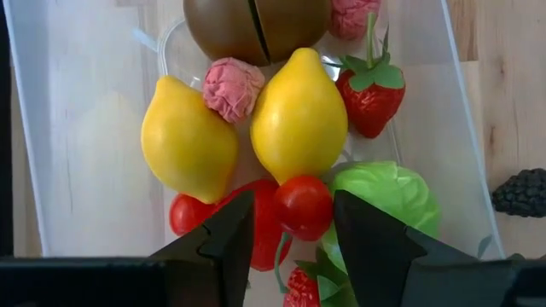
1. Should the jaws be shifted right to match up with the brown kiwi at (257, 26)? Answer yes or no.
no
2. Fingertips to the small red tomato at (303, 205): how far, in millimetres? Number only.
9
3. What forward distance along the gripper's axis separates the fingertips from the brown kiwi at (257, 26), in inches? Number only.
1
